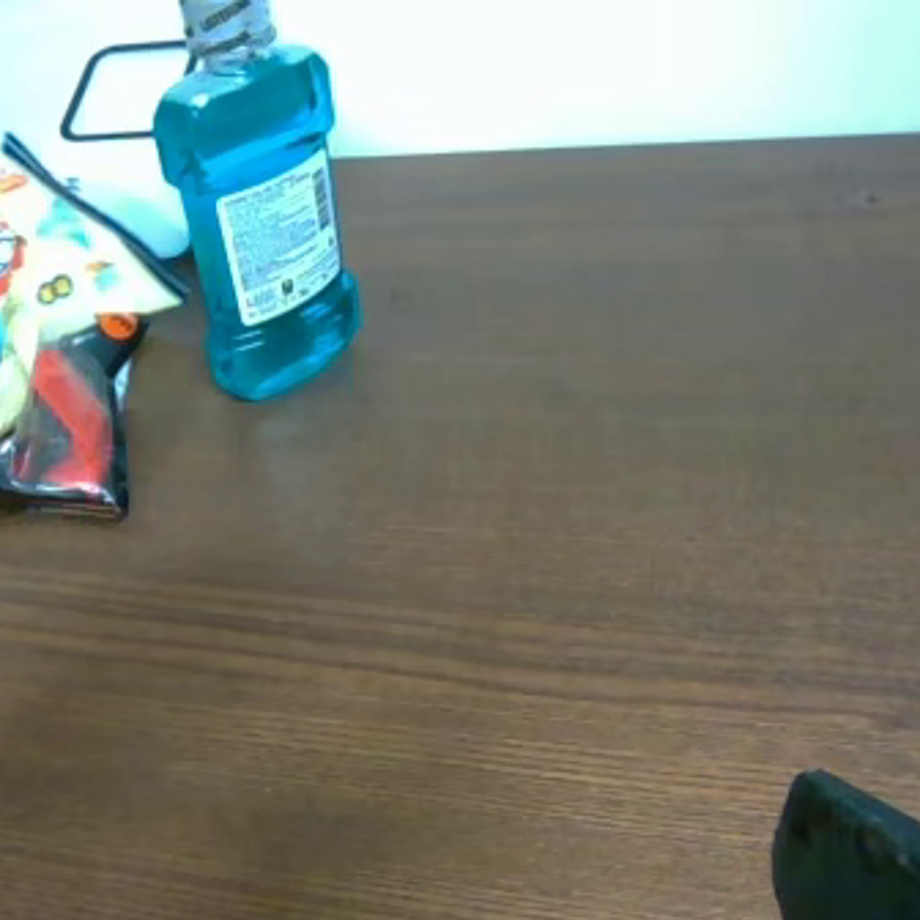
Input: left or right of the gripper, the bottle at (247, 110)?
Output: left
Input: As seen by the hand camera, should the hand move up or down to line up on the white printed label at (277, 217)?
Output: up
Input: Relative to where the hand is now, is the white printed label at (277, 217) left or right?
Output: left
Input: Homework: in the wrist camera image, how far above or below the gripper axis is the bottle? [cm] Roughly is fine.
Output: 6 up
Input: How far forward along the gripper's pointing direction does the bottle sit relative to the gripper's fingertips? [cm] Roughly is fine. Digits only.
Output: 29
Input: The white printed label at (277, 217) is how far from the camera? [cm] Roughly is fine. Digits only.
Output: 36
